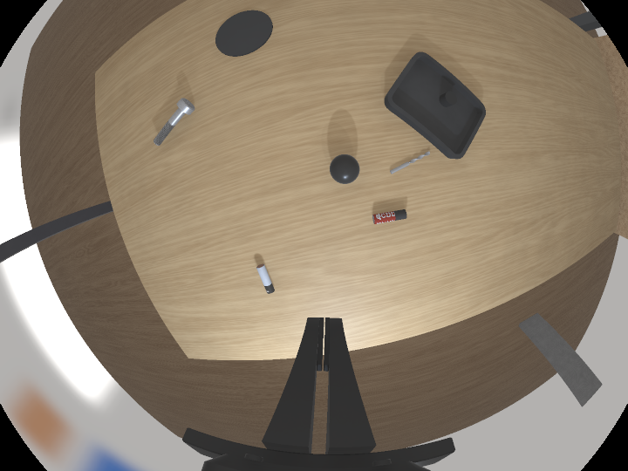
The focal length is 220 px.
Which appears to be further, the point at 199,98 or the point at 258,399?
the point at 258,399

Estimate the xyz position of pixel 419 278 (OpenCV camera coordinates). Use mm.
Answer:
(184, 75, 349)

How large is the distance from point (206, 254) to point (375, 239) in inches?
11.18

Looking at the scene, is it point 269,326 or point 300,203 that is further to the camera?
point 269,326

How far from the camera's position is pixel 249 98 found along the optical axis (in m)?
0.271

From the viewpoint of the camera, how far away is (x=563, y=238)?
30.3 centimetres

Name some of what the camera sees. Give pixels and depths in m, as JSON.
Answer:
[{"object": "tray", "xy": [429, 108], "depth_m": 0.258}, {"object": "battery", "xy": [389, 216], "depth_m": 0.304}, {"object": "bolt", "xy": [175, 118], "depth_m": 0.261}, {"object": "ball", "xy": [344, 168], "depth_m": 0.262}, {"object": "coaster", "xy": [243, 33], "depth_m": 0.229}]

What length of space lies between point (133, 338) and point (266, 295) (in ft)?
8.186

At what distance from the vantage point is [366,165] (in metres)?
0.296

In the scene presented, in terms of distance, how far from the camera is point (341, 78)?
25.6 centimetres

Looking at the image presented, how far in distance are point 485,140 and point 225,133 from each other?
1.367 feet

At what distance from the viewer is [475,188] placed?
0.294 m

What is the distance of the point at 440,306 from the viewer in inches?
14.46

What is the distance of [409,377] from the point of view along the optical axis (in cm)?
156.2

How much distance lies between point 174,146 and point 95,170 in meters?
1.751

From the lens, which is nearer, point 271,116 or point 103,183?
point 271,116

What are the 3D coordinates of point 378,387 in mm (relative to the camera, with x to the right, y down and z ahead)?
(587, 1374, 1614)

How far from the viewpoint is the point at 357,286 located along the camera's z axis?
358 millimetres
